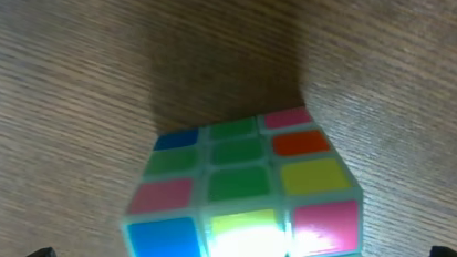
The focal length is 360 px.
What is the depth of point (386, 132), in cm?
13.5
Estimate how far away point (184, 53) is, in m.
0.124
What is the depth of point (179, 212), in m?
0.081
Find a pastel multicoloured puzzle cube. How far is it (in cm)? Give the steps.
Position in the image: (241, 227)
Opposite edges: (123, 222), (362, 222)
Span in pixels = 362 − 123 = 239 px
Real span ≈ 5.4 cm
Depth = focal length × real span / span in pixels = 360 × 5.4 / 239 = 8.1 cm
